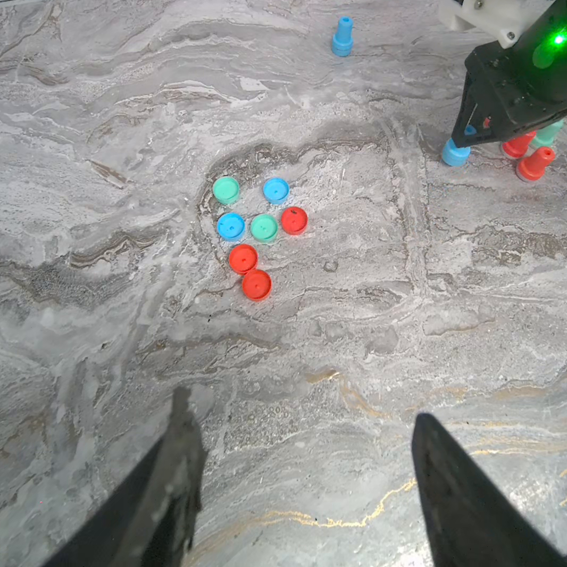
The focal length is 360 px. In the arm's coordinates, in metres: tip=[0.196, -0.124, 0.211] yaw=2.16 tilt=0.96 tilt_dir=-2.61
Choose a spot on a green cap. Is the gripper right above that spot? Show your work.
Green cap: at (263, 225)
Where the gripper would land: (286, 436)
Error right in the image ≈ -0.026 m
Error up in the image ≈ 0.169 m
Image right, in the arm's axes = (cos(yaw), sin(yaw)) = (cos(2.16), sin(2.16)) = (-0.556, 0.831)
Image up, in the arm's axes = (-sin(yaw), cos(yaw)) = (-0.831, -0.556)
Move = error right × image right + error up × image up = -0.026 × (-0.556, 0.831) + 0.169 × (-0.831, -0.556) = (-0.126, -0.116) m
Target = tip + move = (0.196, -0.124) + (-0.126, -0.116) = (0.070, -0.240) m
Length of the move = √((-0.126)² + (-0.116)²) = 0.171 m
Lined up (within 0.02 m)? 0.171 ≥ 0.02, so no
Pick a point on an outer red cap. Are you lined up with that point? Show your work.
Outer red cap: at (242, 256)
Where the gripper would land: (286, 436)
Error right in the image ≈ -0.044 m
Error up in the image ≈ 0.138 m
Image right, in the arm's axes = (cos(yaw), sin(yaw)) = (cos(2.16), sin(2.16)) = (-0.556, 0.831)
Image up, in the arm's axes = (-sin(yaw), cos(yaw)) = (-0.831, -0.556)
Move = error right × image right + error up × image up = -0.044 × (-0.556, 0.831) + 0.138 × (-0.831, -0.556) = (-0.090, -0.113) m
Target = tip + move = (0.196, -0.124) + (-0.090, -0.113) = (0.106, -0.237) m
Length of the move = √((-0.090)² + (-0.113)²) = 0.144 m
Lined up (within 0.02 m)? 0.144 ≥ 0.02, so no
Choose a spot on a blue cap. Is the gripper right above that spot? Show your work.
Blue cap: at (231, 223)
Where the gripper would land: (286, 436)
Error right in the image ≈ -0.056 m
Error up in the image ≈ 0.170 m
Image right, in the arm's axes = (cos(yaw), sin(yaw)) = (cos(2.16), sin(2.16)) = (-0.556, 0.831)
Image up, in the arm's axes = (-sin(yaw), cos(yaw)) = (-0.831, -0.556)
Move = error right × image right + error up × image up = -0.056 × (-0.556, 0.831) + 0.170 × (-0.831, -0.556) = (-0.110, -0.141) m
Target = tip + move = (0.196, -0.124) + (-0.110, -0.141) = (0.086, -0.265) m
Length of the move = √((-0.110)² + (-0.141)²) = 0.179 m
Lined up (within 0.02 m)? 0.179 ≥ 0.02, so no
